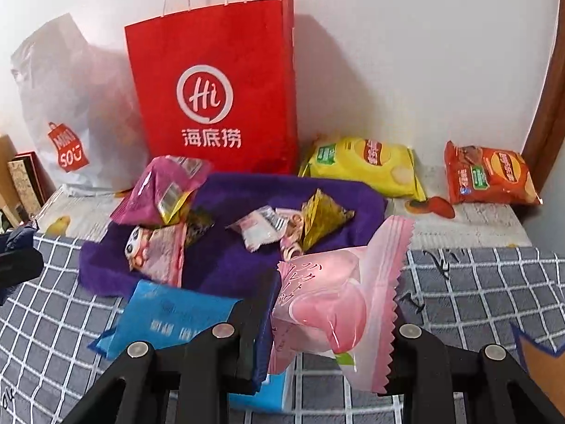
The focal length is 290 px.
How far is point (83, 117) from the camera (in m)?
0.302
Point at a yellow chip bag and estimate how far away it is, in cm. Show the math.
Position in the image: (384, 167)
Edges: (310, 156), (415, 174)
Span in pixels = √((415 - 310)² + (174 - 156)²) = 107 px
Physical span ≈ 16.2 cm
Distance = focal length × physical span / span in pixels = 290 × 16.2 / 107 = 43.9 cm
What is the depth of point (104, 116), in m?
0.331
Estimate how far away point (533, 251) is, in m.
0.325
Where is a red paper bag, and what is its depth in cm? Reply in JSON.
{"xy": [214, 80], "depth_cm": 31.8}
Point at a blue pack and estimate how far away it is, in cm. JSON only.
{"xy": [165, 316], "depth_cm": 19.7}
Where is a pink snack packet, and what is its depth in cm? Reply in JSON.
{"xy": [335, 306], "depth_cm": 8.0}
